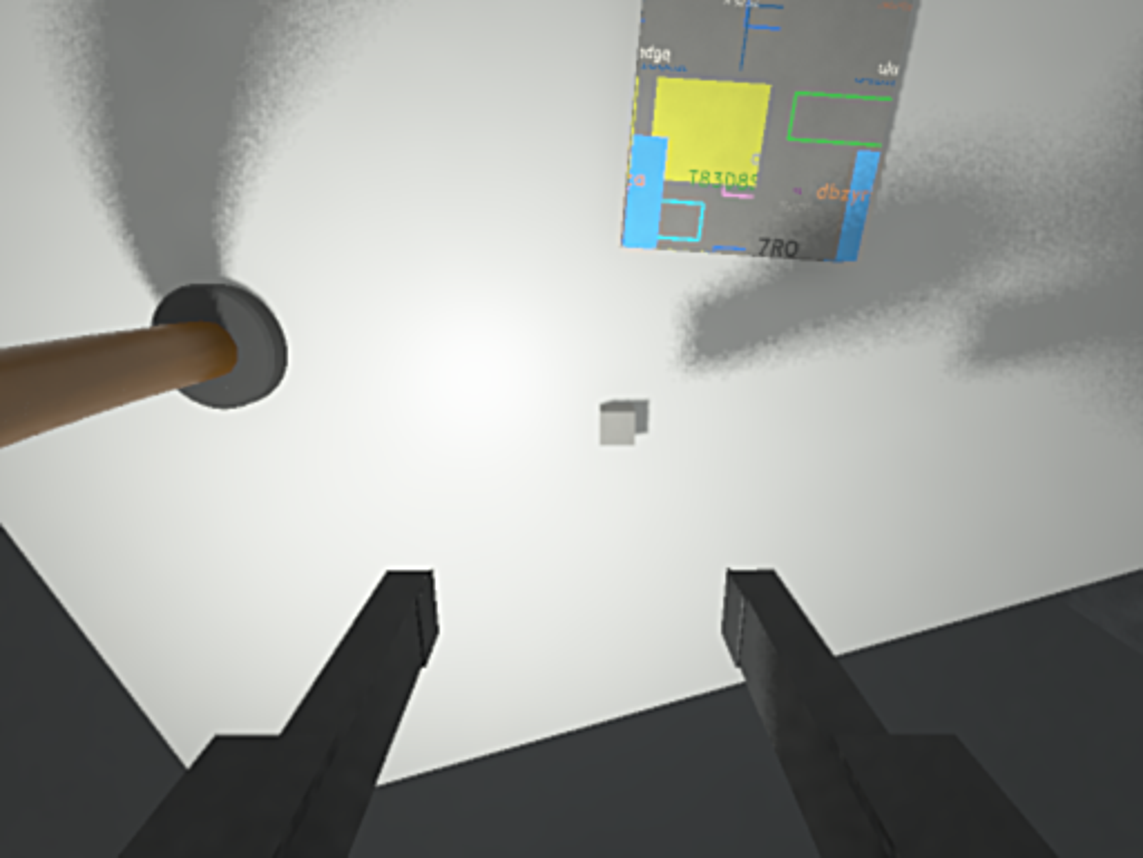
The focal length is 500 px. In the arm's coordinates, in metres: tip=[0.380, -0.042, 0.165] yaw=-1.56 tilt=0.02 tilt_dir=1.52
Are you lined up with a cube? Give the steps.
Cube: at (617, 423)
Spot straight below the gripper: (583, 410)
Offset right in the image ≈ 0.024 m
Offset up in the image ≈ -0.003 m
Image right, in the arm's axes = (cos(yaw), sin(yaw)) = (cos(-1.56), sin(-1.56)) = (0.011, -1.000)
Image up, in the arm's axes = (-sin(yaw), cos(yaw)) = (1.000, 0.011)
Move = offset right × image right + offset up × image up = 0.024 × (0.011, -1.000) + (-0.003) × (1.000, 0.011) = (-0.003, -0.024) m
New position = tip + move = (0.380, -0.042) + (-0.003, -0.024) = (0.377, -0.066) m
Distance to move = √((-0.003)² + (-0.024)²) = 0.024 m
Lined up (within 0.02 m)? 0.024 ≥ 0.02, so no
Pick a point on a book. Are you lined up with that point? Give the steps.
Book: at (760, 124)
Spot straight below the gripper: (583, 410)
Offset right in the image ≈ 0.110 m
Offset up in the image ≈ 0.186 m
Image right, in the arm's axes = (cos(yaw), sin(yaw)) = (cos(-1.56), sin(-1.56)) = (0.011, -1.000)
Image up, in the arm's axes = (-sin(yaw), cos(yaw)) = (1.000, 0.011)
Move = offset right × image right + offset up × image up = 0.110 × (0.011, -1.000) + 0.186 × (1.000, 0.011) = (0.187, -0.108) m
New position = tip + move = (0.380, -0.042) + (0.187, -0.108) = (0.567, -0.150) m
Distance to move = √(0.187² + (-0.108)²) = 0.216 m
Lined up (within 0.02 m)? 0.216 ≥ 0.02, so no
